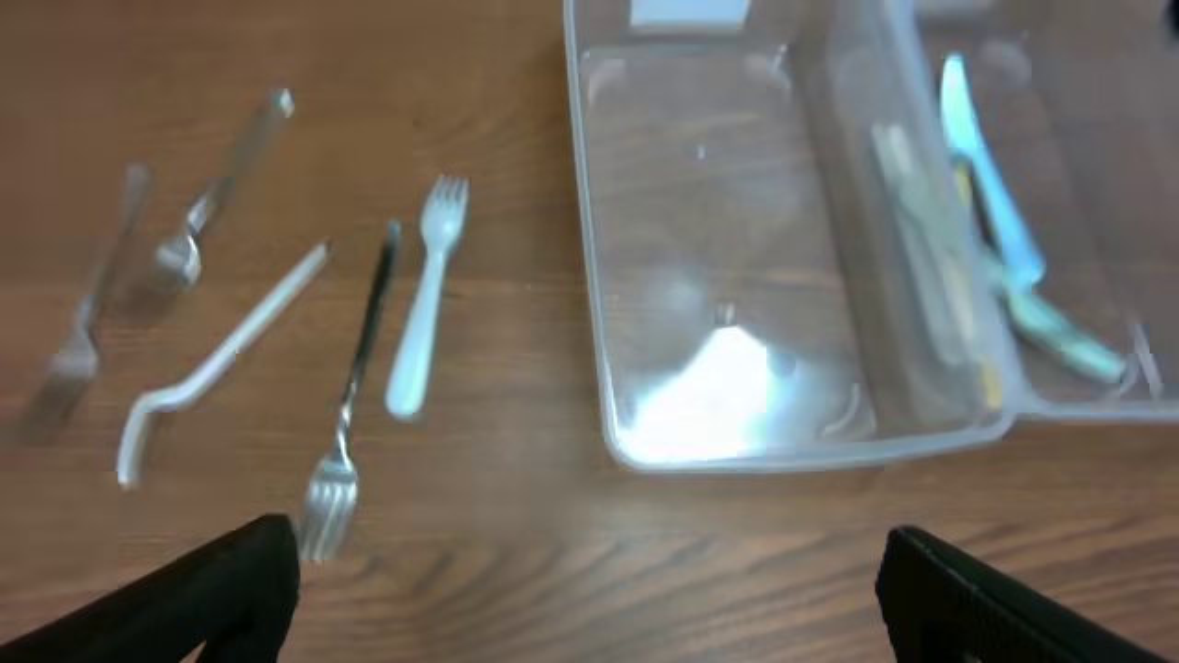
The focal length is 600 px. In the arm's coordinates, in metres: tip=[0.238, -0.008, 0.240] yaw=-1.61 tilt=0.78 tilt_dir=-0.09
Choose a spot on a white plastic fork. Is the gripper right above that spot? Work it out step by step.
White plastic fork: pixel (422, 297)
Where the gripper would land: (564, 538)
Gap right in the picture: about -0.090 m
Gap up in the picture: about 0.139 m
Picture right, in the arm's axes = (cos(yaw), sin(yaw)) = (cos(-1.61), sin(-1.61)) = (-0.039, -0.999)
Picture up, in the arm's axes = (-sin(yaw), cos(yaw)) = (0.999, -0.039)
Move = gap right * picture right + gap up * picture up = -0.090 * (-0.039, -0.999) + 0.139 * (0.999, -0.039) = (0.142, 0.084) m
Goal = tip + move = (0.238, -0.008) + (0.142, 0.084) = (0.380, 0.076) m
Length of the move = sqrt(0.142^2 + 0.084^2) = 0.165 m
Lined up (within 0.02 m)? 0.165 >= 0.02, so no
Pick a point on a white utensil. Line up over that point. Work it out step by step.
White utensil: pixel (218, 360)
Where the gripper would land: (564, 538)
Gap right in the picture: about -0.205 m
Gap up in the picture: about 0.095 m
Picture right, in the arm's axes = (cos(yaw), sin(yaw)) = (cos(-1.61), sin(-1.61)) = (-0.039, -0.999)
Picture up, in the arm's axes = (-sin(yaw), cos(yaw)) = (0.999, -0.039)
Move = gap right * picture right + gap up * picture up = -0.205 * (-0.039, -0.999) + 0.095 * (0.999, -0.039) = (0.103, 0.201) m
Goal = tip + move = (0.238, -0.008) + (0.103, 0.201) = (0.341, 0.193) m
Length of the move = sqrt(0.103^2 + 0.201^2) = 0.226 m
Lined up to begin with (within 0.02 m)? 0.226 >= 0.02, so no
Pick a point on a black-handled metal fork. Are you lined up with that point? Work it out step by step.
Black-handled metal fork: pixel (354, 396)
Where the gripper would land: (564, 538)
Gap right in the picture: about -0.123 m
Gap up in the picture: about 0.076 m
Picture right, in the arm's axes = (cos(yaw), sin(yaw)) = (cos(-1.61), sin(-1.61)) = (-0.039, -0.999)
Picture up, in the arm's axes = (-sin(yaw), cos(yaw)) = (0.999, -0.039)
Move = gap right * picture right + gap up * picture up = -0.123 * (-0.039, -0.999) + 0.076 * (0.999, -0.039) = (0.081, 0.120) m
Goal = tip + move = (0.238, -0.008) + (0.081, 0.120) = (0.319, 0.112) m
Length of the move = sqrt(0.081^2 + 0.120^2) = 0.145 m
Lined up (within 0.02 m)? 0.145 >= 0.02, so no
